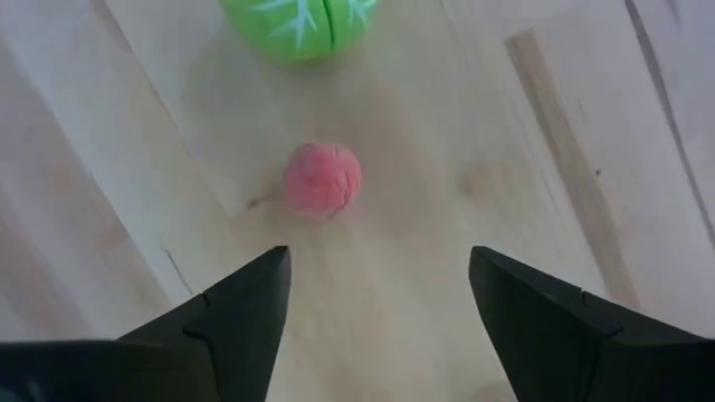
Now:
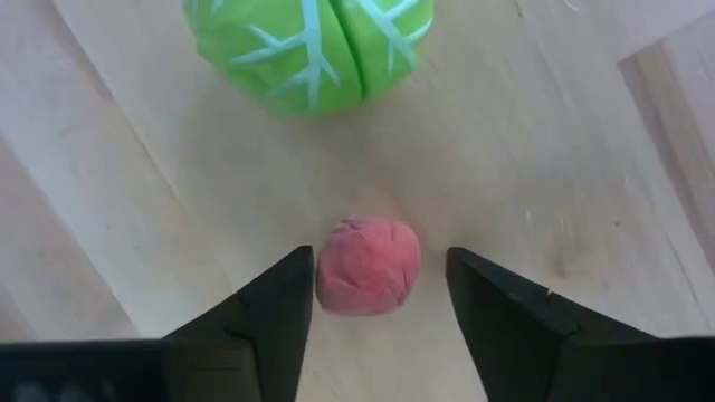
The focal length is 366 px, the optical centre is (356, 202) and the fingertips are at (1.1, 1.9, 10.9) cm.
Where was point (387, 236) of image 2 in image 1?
[333, 154]
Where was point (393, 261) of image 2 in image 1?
[339, 169]
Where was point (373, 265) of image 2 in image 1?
[325, 169]
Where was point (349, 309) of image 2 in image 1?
[309, 202]
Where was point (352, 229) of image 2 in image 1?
[309, 148]
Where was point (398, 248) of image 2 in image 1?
[342, 162]
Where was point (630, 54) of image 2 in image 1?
[511, 36]
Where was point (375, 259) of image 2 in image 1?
[326, 166]
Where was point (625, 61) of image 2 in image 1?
[507, 41]
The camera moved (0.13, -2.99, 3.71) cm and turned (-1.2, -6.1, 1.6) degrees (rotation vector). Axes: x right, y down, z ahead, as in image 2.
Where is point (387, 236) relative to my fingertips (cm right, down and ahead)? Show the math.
Match in image 1: (333, 154)
Lens distortion: small
Corrected for the turn = (333, 154) rotated by (1.2, 6.1, -1.6) degrees = (371, 146)
Disparity in y = 146 - 236 = -90 px
Pixels from centre = 146 - 202 = -56 px
Depth = (focal length × move down - pixels from centre × move ahead) / disparity = (366 × (-2.99) - (-56) × 3.71) / (-90) = (-1094.34 - (-207.76)) / (-90) = -886.58 / (-90) = 9.9 cm
Right of the camera = (x - centre x) × depth / focal length = (387 - 356) × 9.9 / 366 = 0.8 cm
Down from the camera = (y - centre y) × depth / focal length = (236 - 202) × 9.9 / 366 = 0.9 cm
From the fingertips = (right, down, depth) - fingertips = (0.8, 0.9, 9.9) - (1.1, 1.9, 10.9) = (-0.3, -1.0, -1.0) cm
If I closed now, would that point be between the fingertips? maybe
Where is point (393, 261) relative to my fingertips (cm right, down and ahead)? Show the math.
Match in image 1: (339, 169)
Lens distortion: small
Corrected for the turn = (339, 169) rotated by (1.2, 6.1, -1.6) degrees = (377, 161)
Disparity in y = 161 - 261 = -100 px
Pixels from centre = 161 - 202 = -41 px
Depth = (focal length × move down - pixels from centre × move ahead) / disparity = (366 × (-2.99) - (-41) × 3.71) / (-100) = (-1094.34 - (-152.11)) / (-100) = -942.23 / (-100) = 9.4 cm
Right of the camera = (x - centre x) × depth / focal length = (393 - 356) × 9.4 / 366 = 1.0 cm
Down from the camera = (y - centre y) × depth / focal length = (261 - 202) × 9.4 / 366 = 1.5 cm
From the fingertips = (right, down, depth) - fingertips = (1.0, 1.5, 9.4) - (1.1, 1.9, 10.9) = (-0.1, -0.4, -1.5) cm
If I closed now, would that point be between the fingertips? yes
